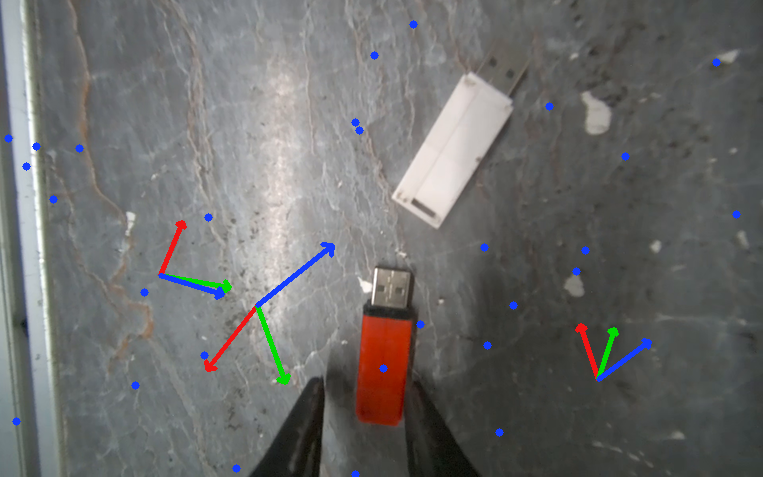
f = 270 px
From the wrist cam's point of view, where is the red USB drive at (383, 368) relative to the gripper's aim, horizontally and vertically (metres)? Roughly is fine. Slide 0.00 meters right and 0.01 meters up.
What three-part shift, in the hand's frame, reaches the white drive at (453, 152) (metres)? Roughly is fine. You'd move 0.03 meters right, 0.07 meters up and 0.02 meters forward.
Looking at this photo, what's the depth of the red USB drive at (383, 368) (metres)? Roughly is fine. Its depth is about 0.09 meters.
